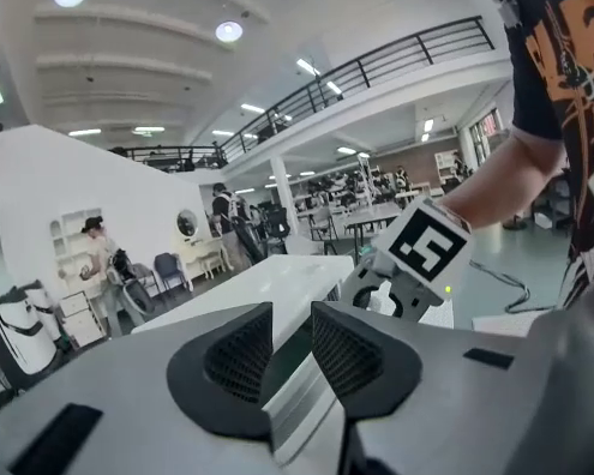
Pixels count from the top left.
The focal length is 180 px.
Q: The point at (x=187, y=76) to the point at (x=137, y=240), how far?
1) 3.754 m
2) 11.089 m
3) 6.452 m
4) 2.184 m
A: 1)
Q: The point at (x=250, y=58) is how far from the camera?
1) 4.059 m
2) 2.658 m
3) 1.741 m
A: 2)
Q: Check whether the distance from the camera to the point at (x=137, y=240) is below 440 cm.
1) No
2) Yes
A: 2)
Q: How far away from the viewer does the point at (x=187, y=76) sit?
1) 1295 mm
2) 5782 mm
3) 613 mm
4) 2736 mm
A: 4)
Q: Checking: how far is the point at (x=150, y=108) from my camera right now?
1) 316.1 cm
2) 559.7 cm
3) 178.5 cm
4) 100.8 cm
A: 1)
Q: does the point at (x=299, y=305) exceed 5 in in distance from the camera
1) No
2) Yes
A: 2)
